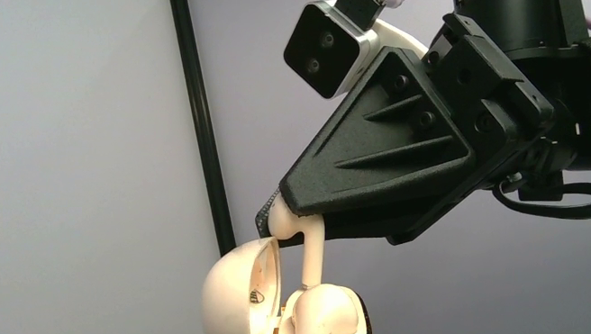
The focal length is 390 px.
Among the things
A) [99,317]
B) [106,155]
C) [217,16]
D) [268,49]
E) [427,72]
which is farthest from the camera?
[217,16]

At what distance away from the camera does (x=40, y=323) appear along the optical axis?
1.915 feet

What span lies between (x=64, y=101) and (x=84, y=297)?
0.32 meters

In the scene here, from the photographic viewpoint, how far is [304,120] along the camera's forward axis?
2.532ft

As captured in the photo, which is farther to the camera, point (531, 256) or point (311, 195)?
point (531, 256)

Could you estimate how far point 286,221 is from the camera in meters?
0.12

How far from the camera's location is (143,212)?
0.75m

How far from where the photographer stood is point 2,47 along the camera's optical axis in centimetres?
59.4

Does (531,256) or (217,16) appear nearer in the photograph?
(531,256)

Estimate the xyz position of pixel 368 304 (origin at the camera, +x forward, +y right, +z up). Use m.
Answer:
(0.739, 0.140, -0.261)

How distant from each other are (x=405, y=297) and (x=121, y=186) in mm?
547

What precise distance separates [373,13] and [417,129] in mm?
77

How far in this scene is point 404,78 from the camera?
163 mm

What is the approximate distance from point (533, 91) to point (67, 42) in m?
0.73

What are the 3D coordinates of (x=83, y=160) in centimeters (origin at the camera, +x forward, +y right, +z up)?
(67.1, -34.9, 1.1)

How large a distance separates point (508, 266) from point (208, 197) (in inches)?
24.23

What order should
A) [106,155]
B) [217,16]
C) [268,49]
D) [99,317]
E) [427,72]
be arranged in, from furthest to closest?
[217,16], [268,49], [106,155], [99,317], [427,72]

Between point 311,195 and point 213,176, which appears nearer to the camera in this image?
point 311,195

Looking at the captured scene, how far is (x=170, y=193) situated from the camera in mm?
812

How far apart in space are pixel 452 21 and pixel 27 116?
0.64 metres

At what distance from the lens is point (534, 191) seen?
219 mm

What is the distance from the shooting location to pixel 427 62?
17.4 cm

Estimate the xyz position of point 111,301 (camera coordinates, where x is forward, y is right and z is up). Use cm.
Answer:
(67.6, -30.5, -22.3)
